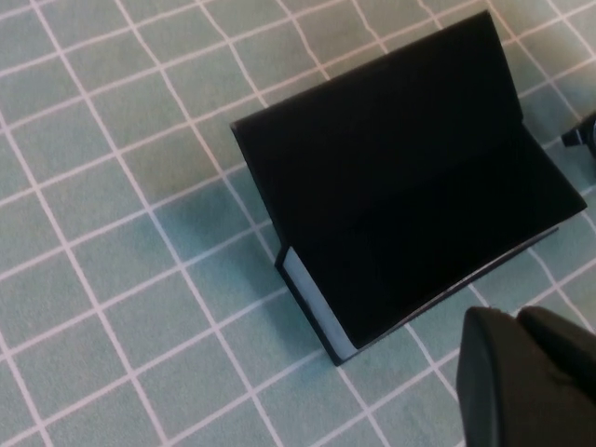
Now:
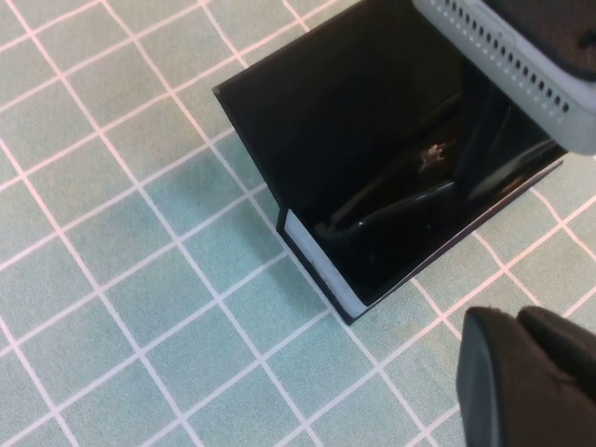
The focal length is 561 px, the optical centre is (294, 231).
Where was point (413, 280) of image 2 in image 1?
[407, 327]
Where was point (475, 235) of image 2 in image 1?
[471, 288]
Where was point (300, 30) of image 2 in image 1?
[320, 77]
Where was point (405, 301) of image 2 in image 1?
[399, 347]
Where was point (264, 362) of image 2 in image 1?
[255, 396]
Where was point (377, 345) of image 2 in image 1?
[368, 390]
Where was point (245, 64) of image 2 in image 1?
[264, 103]
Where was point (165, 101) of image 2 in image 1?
[183, 131]
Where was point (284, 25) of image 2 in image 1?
[305, 70]
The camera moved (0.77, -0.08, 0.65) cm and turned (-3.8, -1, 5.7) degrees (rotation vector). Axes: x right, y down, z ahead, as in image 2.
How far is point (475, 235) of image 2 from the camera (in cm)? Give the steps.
Match in image 1: (471, 288)
Lens distortion: small
Without the rotation = (471, 288) rotated by (3.8, 1, -5.7) degrees = (484, 233)
Shift in x = 484 - 475 = 9 px, too small to triangulate
Depth ≈ 31.1 cm
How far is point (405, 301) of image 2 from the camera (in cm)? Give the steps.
Match in image 1: (399, 347)
Lens distortion: small
Without the rotation = (399, 347) rotated by (3.8, 1, -5.7) degrees = (417, 298)
Shift in x = 417 - 405 = 12 px
Pixels from centre = 417 - 294 = 123 px
Depth = (focal length * move right - pixels from centre * move ahead) / shift = (561 * 0.77 - 123 * 0.65) / 12 = (431.97 - 79.95) / 12 = 352.02 / 12 = 29.3 cm
